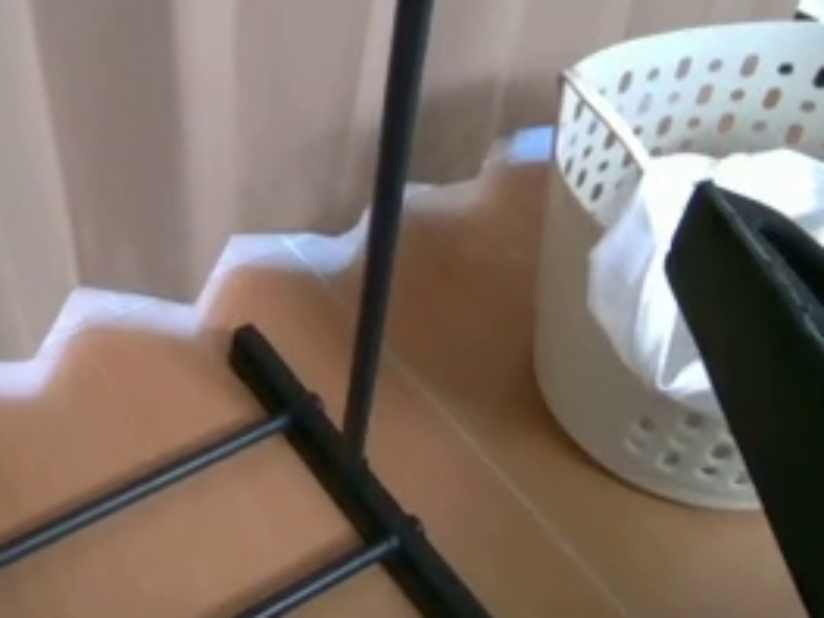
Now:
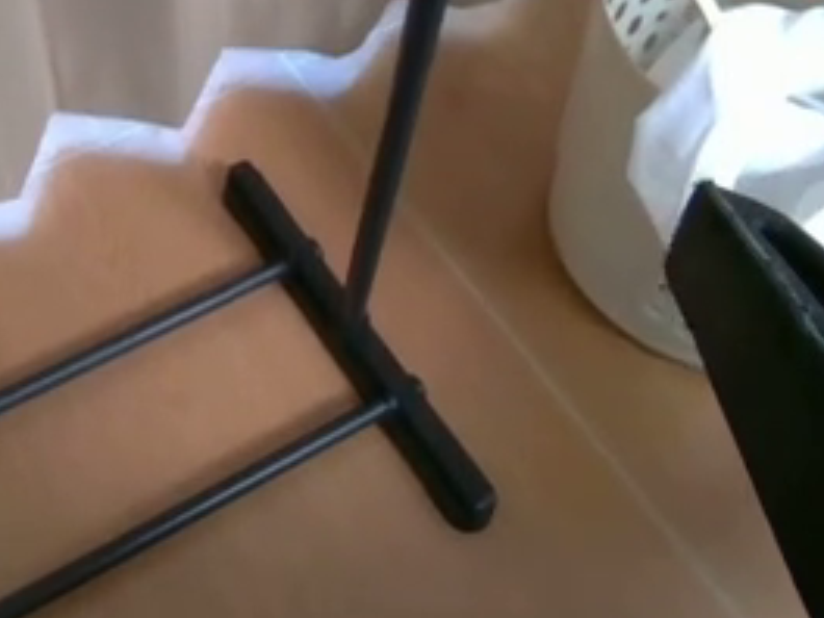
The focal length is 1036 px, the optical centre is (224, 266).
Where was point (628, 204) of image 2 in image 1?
[594, 335]
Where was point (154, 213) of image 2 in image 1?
[166, 378]
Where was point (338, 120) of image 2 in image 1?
[338, 292]
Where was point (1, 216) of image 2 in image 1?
[19, 375]
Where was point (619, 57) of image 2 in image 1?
[574, 207]
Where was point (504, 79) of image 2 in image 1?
[486, 249]
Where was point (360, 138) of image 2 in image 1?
[355, 304]
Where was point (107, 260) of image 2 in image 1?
[121, 417]
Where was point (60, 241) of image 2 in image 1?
[76, 403]
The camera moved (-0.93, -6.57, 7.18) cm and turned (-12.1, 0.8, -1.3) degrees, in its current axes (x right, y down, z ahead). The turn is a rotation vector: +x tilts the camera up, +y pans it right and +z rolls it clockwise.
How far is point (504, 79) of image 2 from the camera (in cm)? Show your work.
Same point in image 1: (486, 249)
Lens distortion: small
Without the rotation = (486, 249) rotated by (12.1, -0.8, 1.3) degrees = (480, 33)
Disparity in y = 33 − 79 = -46 px
Pixels from centre = 33 − 266 = -233 px
Depth = (focal length × move down − pixels from centre × move ahead) ÷ disparity = (1036 × (-6.57) − (-233) × 7.18) ÷ (-46) = (-6806.52 − (-1672.94)) ÷ (-46) = -5133.58 ÷ (-46) = 111.6 cm
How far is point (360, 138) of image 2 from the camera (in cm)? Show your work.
Same point in image 1: (355, 304)
Lens distortion: small
Without the rotation = (355, 304) rotated by (12.1, -0.8, 1.3) degrees = (344, 86)
Disparity in y = 86 − 138 = -52 px
Pixels from centre = 86 − 266 = -180 px
Depth = (focal length × move down − pixels from centre × move ahead) ÷ disparity = (1036 × (-6.57) − (-180) × 7.18) ÷ (-52) = (-6806.52 − (-1292.4)) ÷ (-52) = -5514.12 ÷ (-52) = 106.0 cm
